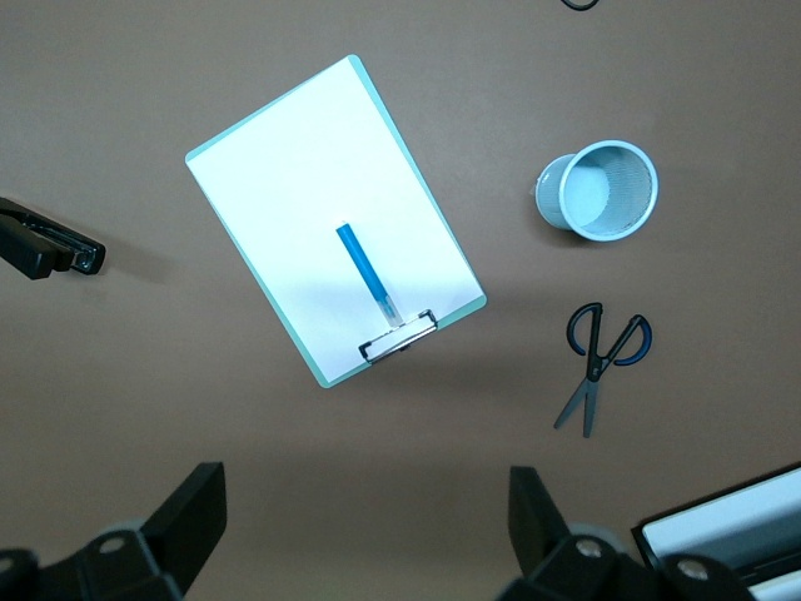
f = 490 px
**Question:** Where do I need to move, side to side and up and down, to be pointing at the blue marker at 346,234, in millimetres? Digits only. Positive means right and down.
**Answer:** [-49, -91]

**Question:** What's the distance from the claw tips to the white notepad at 318,162, in millimetres? Digits only.
**Answer:** 436

